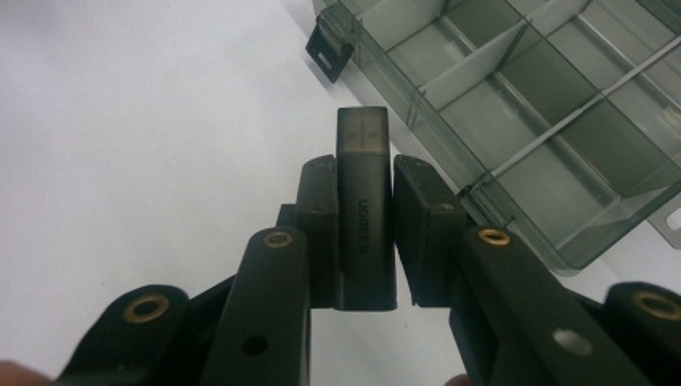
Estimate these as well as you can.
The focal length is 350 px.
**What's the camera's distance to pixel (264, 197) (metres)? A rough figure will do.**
approximately 0.19 m

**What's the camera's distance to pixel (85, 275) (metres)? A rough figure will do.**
approximately 0.19 m

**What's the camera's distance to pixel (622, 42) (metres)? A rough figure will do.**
approximately 0.20 m

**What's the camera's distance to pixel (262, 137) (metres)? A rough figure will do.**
approximately 0.20 m

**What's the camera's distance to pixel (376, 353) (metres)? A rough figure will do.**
approximately 0.17 m

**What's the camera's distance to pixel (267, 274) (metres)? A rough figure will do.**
approximately 0.06 m

